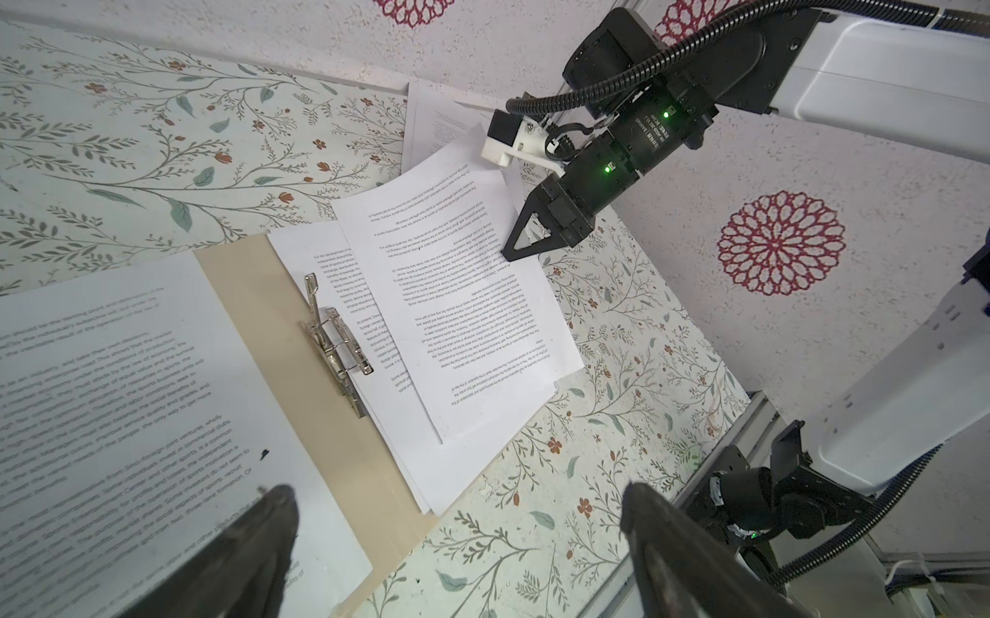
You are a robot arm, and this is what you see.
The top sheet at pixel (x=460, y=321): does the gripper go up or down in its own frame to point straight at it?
down
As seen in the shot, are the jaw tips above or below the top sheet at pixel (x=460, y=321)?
below
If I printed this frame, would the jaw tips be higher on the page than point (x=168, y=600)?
yes
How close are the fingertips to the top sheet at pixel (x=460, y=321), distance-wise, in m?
0.321 meters
